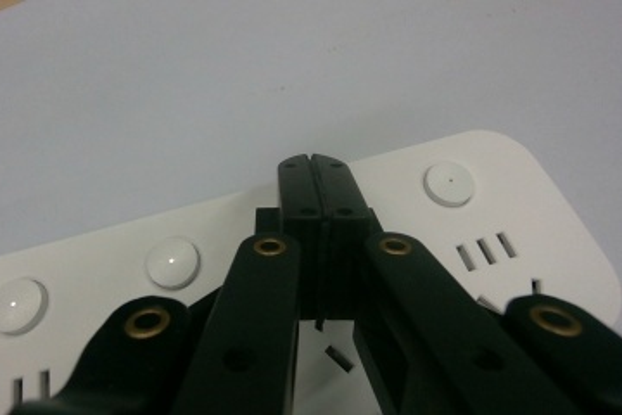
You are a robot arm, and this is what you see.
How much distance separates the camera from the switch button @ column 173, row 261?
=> ~10.2 centimeters
